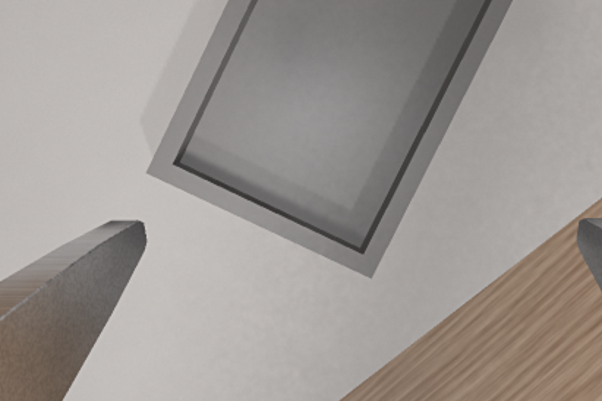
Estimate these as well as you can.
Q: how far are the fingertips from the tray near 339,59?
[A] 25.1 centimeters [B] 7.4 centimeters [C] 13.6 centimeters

C

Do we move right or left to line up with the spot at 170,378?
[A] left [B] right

A

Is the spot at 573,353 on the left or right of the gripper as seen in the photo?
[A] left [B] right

B

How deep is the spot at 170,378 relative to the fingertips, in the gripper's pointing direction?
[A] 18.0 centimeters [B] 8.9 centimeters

B

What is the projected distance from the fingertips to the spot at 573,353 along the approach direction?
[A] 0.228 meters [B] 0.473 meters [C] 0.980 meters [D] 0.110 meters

D

